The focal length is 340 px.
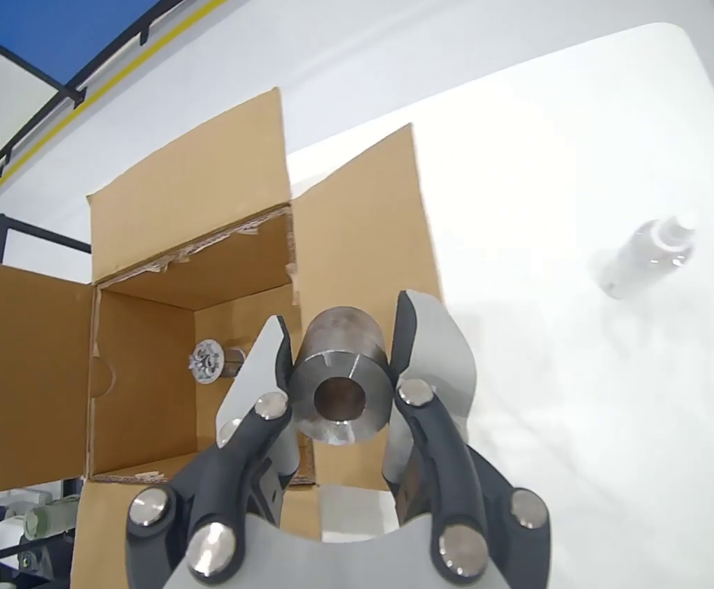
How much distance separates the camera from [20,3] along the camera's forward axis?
5.753 ft

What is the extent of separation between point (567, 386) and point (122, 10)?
2.910m

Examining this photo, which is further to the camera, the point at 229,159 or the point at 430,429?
the point at 229,159

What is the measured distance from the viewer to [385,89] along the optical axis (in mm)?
1234

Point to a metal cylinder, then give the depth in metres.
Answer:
(363, 417), 0.110 metres

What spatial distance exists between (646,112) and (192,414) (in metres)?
0.669

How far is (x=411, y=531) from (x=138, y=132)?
7.760 ft

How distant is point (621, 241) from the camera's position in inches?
12.82

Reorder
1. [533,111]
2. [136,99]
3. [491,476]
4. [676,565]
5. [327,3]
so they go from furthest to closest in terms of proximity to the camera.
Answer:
[136,99], [327,3], [533,111], [676,565], [491,476]

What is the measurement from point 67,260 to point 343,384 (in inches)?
91.09

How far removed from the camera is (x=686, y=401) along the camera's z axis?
0.280m

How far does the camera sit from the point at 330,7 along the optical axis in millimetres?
1484

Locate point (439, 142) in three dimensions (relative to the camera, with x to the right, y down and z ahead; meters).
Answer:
(0.101, -0.186, 0.425)

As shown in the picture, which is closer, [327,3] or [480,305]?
[480,305]

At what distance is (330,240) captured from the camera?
0.262m

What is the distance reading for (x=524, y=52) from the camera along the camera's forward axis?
3.469ft

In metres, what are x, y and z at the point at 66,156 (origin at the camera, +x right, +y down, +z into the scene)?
(-1.938, -0.910, 2.151)

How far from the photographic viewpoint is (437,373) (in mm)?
100
